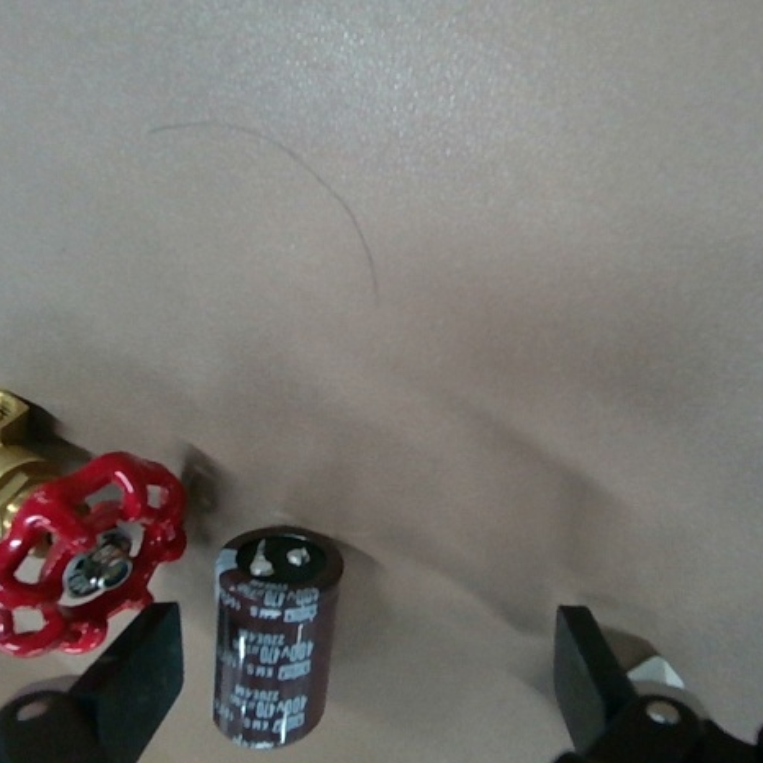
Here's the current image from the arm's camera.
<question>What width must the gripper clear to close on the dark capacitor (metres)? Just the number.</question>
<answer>0.027</answer>
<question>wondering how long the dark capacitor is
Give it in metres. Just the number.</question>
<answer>0.053</answer>
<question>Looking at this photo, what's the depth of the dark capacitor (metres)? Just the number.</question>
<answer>0.145</answer>
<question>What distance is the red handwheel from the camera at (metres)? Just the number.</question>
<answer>0.132</answer>
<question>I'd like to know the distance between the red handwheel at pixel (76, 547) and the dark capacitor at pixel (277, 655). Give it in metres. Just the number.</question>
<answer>0.050</answer>
